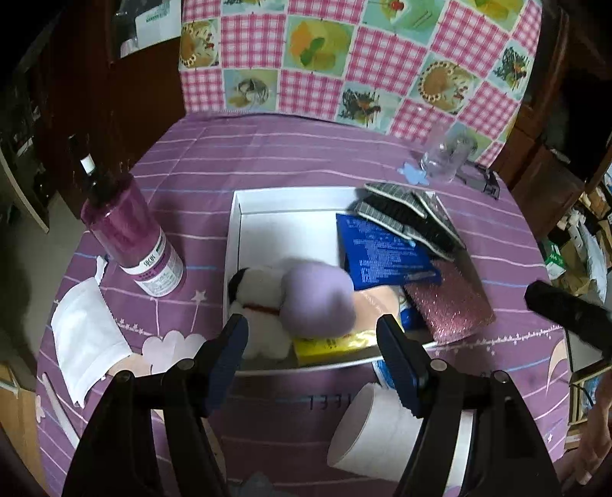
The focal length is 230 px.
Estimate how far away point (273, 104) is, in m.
0.426
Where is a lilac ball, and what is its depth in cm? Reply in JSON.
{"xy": [317, 307], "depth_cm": 18.0}
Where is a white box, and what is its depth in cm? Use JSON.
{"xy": [277, 226], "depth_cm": 28.0}
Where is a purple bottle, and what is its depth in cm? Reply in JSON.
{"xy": [115, 213], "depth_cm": 12.1}
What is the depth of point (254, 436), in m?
0.156
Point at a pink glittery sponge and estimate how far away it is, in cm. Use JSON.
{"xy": [453, 311], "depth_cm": 18.7}
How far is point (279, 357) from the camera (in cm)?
17.1
